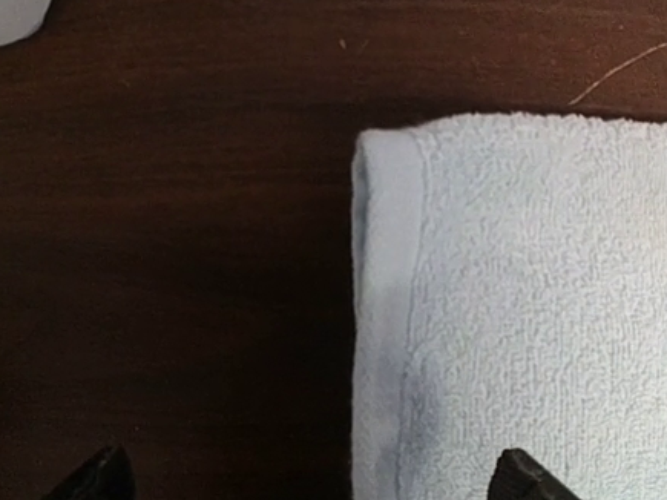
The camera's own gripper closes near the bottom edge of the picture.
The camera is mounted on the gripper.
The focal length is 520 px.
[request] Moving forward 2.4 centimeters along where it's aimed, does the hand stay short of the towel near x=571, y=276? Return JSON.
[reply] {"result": true}
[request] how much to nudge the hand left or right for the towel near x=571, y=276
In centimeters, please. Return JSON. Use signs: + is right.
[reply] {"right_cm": 7}
